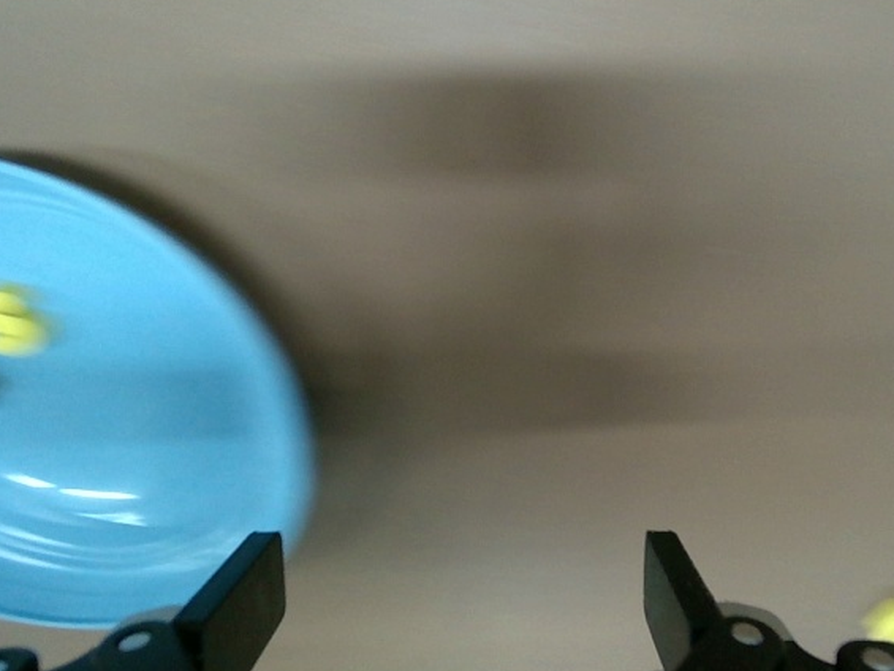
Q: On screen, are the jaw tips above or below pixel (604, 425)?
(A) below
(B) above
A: A
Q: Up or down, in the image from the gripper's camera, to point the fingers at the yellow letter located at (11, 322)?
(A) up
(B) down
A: A
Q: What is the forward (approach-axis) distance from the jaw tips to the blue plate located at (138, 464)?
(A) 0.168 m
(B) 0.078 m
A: B
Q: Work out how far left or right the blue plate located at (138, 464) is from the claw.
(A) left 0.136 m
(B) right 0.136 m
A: A
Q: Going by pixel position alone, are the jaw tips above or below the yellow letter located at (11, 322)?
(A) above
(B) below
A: B
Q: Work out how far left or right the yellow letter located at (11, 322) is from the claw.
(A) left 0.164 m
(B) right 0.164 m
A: A
